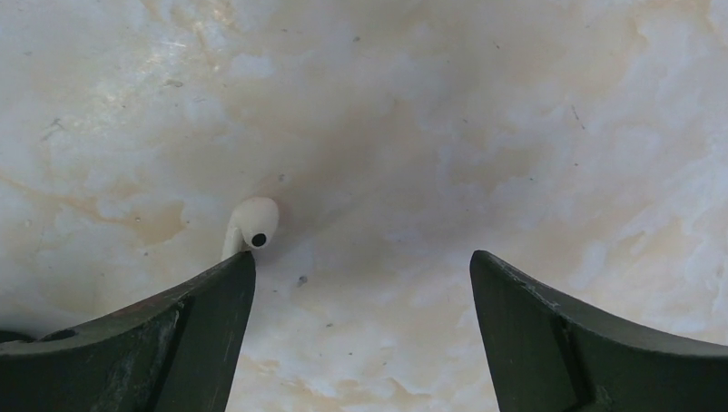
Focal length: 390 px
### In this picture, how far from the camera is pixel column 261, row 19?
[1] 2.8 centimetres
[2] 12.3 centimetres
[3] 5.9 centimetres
2

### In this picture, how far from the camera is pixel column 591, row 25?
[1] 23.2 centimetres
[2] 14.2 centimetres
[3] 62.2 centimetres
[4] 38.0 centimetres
2

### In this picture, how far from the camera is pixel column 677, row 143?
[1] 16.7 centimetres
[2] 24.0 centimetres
1

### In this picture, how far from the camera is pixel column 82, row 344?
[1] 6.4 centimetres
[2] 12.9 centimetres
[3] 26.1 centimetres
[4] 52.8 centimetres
1

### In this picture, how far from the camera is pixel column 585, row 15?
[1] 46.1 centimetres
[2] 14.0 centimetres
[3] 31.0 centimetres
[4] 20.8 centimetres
2

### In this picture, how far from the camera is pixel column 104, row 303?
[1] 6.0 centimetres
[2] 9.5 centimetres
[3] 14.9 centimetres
3

